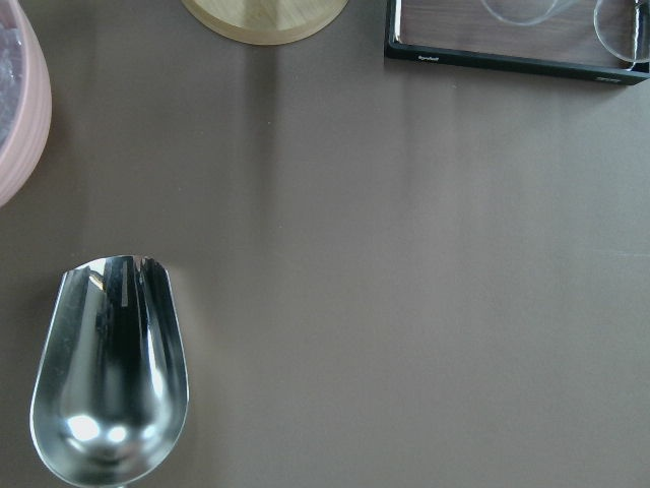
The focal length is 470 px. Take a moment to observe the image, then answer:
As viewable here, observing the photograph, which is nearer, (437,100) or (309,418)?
(309,418)

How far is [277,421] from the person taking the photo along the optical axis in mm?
334

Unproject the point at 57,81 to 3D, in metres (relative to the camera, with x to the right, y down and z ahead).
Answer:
(-0.195, -0.117, 0.340)

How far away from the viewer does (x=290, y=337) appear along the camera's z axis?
34.0 centimetres

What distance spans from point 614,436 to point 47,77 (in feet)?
1.527

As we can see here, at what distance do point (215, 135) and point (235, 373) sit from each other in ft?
0.569

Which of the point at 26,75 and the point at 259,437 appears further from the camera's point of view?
the point at 259,437

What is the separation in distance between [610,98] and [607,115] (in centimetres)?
1.5

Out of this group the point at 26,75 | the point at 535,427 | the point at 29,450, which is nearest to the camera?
the point at 26,75

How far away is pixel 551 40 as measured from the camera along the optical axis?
367 millimetres

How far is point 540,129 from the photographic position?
0.367 m

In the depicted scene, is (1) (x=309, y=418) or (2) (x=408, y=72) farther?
(2) (x=408, y=72)

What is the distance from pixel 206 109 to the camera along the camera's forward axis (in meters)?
0.347

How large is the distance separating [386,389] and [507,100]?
24.0 centimetres

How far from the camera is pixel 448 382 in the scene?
346mm

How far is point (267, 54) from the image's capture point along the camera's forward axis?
354mm

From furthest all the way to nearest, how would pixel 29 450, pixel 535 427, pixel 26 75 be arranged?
pixel 535 427, pixel 29 450, pixel 26 75

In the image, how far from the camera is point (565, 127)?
368 millimetres

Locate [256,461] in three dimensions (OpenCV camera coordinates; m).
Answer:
(-0.049, 0.154, 0.331)

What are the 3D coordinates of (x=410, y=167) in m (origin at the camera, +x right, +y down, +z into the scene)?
(0.064, -0.057, 0.357)

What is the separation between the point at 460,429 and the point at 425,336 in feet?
0.238

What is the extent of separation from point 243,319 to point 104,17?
0.245 metres

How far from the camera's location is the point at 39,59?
267 millimetres
